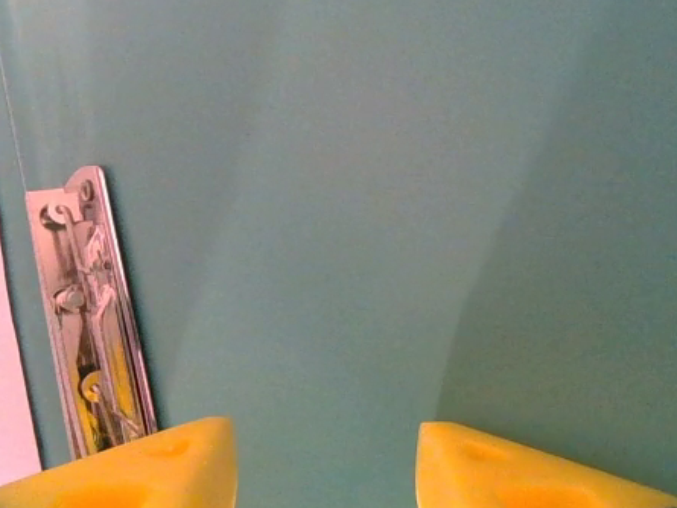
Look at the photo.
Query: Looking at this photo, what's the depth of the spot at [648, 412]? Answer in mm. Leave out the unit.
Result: 75
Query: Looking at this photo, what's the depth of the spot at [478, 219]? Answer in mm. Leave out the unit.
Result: 86
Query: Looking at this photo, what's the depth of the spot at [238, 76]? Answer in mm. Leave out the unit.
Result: 114
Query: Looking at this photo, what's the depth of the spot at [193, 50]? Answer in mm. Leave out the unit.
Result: 122
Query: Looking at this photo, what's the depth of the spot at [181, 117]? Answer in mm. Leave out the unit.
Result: 128
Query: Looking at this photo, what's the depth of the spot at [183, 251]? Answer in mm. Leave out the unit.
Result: 134
